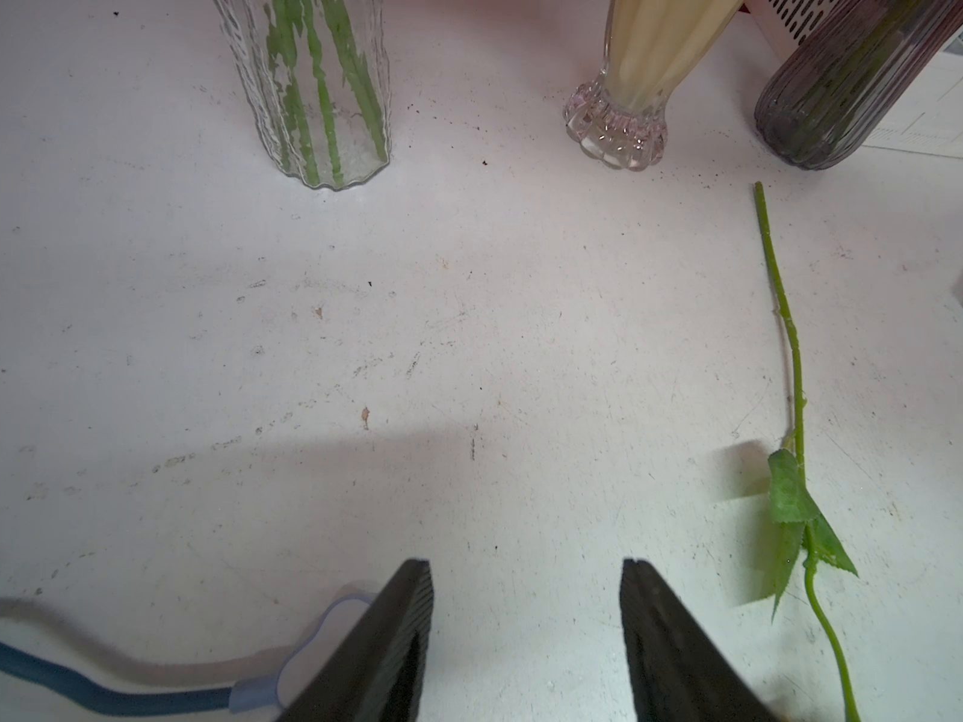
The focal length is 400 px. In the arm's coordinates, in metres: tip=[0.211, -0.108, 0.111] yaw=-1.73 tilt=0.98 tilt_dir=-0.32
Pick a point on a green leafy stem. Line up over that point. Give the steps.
Green leafy stem: at (804, 527)
Spot straight below the gripper: (470, 585)
Offset right in the image ≈ 0.173 m
Offset up in the image ≈ 0.024 m
Image right, in the arm's axes = (cos(yaw), sin(yaw)) = (cos(-1.73), sin(-1.73)) = (-0.159, -0.987)
Image up, in the arm's axes = (-sin(yaw), cos(yaw)) = (0.987, -0.159)
Move = offset right · image right + offset up · image up = 0.173 · (-0.159, -0.987) + 0.024 · (0.987, -0.159) = (-0.004, -0.175) m
Target = tip + move = (0.211, -0.108) + (-0.004, -0.175) = (0.207, -0.283) m
Length of the move = √((-0.004)² + (-0.175)²) = 0.175 m
Lined up to begin with (within 0.02 m)? 0.175 ≥ 0.02, so no
